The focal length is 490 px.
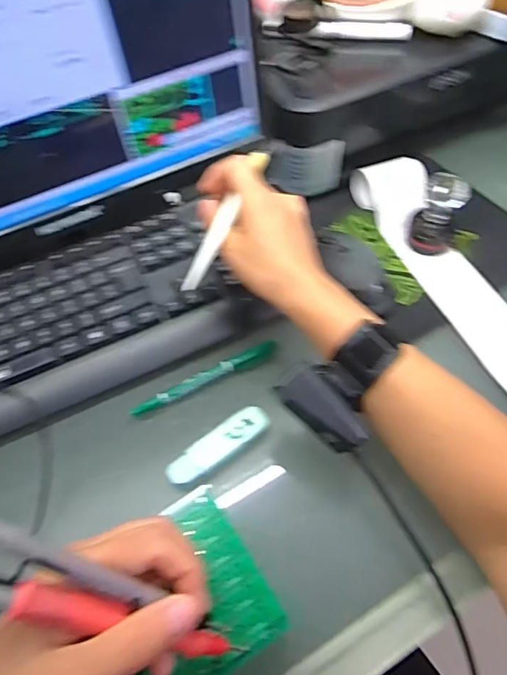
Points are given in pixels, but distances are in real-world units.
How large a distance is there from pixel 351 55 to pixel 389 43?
0.141 feet

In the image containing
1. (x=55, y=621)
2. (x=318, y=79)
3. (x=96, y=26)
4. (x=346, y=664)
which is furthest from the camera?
(x=318, y=79)

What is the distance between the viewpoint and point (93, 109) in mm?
408

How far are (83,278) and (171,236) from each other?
0.309 ft

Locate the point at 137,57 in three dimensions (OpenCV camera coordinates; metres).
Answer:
(-0.095, -0.229, 0.398)

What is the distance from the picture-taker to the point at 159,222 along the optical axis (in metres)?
0.496

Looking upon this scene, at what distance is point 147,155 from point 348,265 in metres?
0.215

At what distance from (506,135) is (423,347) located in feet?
1.379

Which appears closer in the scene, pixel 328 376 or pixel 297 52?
pixel 328 376

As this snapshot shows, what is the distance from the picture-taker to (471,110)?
24.76 inches

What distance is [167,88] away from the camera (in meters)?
0.424

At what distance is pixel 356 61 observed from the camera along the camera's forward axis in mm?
513

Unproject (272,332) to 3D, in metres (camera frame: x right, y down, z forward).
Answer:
(0.017, -0.004, 0.448)

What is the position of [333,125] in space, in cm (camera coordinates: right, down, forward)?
(8.1, -21.7, 50.1)

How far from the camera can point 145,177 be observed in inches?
18.60

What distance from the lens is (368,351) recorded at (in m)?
0.342

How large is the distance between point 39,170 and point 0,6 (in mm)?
368

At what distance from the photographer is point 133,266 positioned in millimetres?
470

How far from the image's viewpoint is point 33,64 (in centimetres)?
36.3

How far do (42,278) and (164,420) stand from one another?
18.1cm

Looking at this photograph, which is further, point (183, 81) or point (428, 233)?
point (428, 233)

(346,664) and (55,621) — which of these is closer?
(55,621)

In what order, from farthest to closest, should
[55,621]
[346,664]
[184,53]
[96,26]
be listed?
[184,53] → [96,26] → [346,664] → [55,621]
